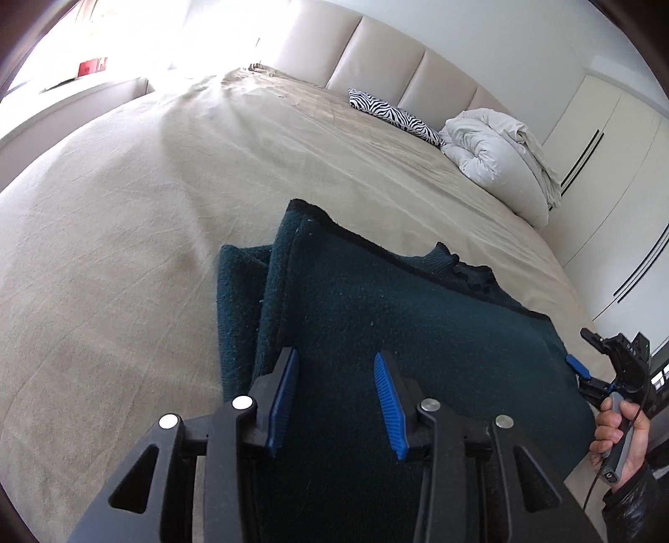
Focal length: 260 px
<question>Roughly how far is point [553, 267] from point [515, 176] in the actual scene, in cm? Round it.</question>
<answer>45 centimetres</answer>
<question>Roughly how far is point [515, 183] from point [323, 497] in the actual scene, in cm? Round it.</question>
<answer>132 centimetres</answer>
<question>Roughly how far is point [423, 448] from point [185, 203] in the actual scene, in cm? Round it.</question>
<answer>21 centimetres</answer>
